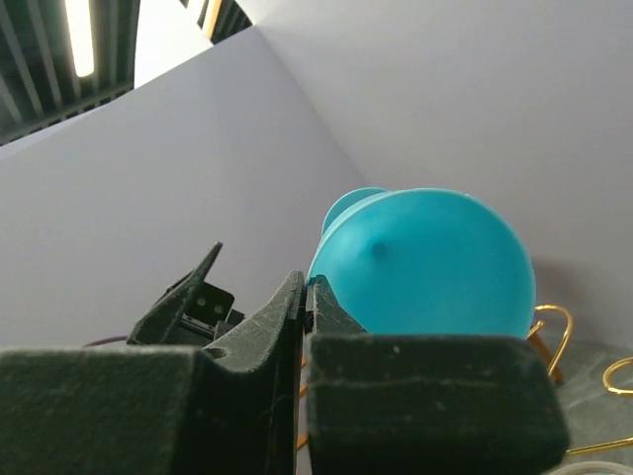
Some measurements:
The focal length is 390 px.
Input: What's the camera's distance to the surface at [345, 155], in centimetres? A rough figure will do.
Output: 92 centimetres
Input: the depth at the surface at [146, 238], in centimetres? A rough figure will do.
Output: 75 centimetres
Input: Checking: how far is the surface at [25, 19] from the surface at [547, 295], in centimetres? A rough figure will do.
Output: 295 centimetres
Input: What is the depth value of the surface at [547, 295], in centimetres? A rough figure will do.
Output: 74 centimetres
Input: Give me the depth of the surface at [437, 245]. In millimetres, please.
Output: 171 millimetres
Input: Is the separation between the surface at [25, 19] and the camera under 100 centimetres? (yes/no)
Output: No
